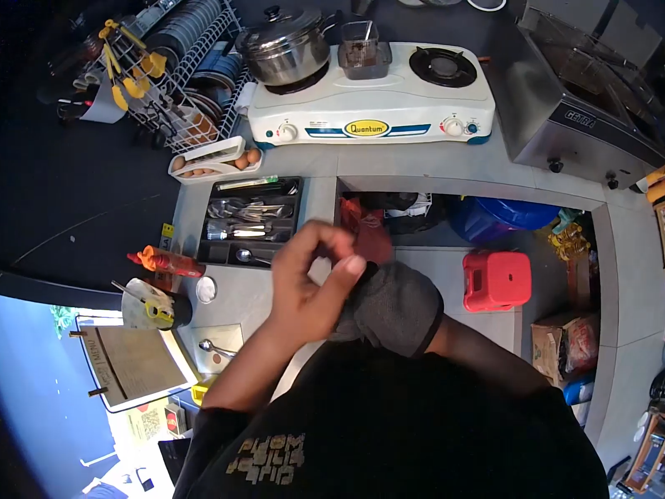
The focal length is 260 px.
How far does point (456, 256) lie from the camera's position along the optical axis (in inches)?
56.71

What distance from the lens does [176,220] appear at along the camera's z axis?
30.61 inches

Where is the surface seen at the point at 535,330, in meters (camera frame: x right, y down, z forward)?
(1.092, 0.439, 1.016)

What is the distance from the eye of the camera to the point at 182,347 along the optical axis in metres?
0.658

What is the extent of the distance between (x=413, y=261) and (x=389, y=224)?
0.287 m

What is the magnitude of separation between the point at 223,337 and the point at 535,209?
1173 mm

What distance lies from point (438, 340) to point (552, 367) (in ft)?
3.871

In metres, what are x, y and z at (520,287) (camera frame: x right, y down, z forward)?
(0.939, 0.186, 1.026)

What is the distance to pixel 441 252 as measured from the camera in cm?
146.7

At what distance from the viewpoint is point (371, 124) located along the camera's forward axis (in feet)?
1.983

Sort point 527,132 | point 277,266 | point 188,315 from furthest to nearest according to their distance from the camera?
point 188,315, point 527,132, point 277,266

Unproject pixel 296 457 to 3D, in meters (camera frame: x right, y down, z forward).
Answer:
(-0.037, 0.167, 0.155)

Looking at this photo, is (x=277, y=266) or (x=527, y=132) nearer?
(x=277, y=266)

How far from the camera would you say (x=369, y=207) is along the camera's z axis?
1028 mm

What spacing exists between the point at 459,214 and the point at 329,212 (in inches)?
35.27

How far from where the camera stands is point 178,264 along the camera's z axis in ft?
1.973

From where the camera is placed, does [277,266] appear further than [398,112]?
No

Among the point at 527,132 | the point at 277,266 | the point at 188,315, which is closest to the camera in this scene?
the point at 277,266

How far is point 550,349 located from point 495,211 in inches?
30.62

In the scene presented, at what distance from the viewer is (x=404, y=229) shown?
1.386 meters

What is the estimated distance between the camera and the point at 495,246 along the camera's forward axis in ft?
4.105

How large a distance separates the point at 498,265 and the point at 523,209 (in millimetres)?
381
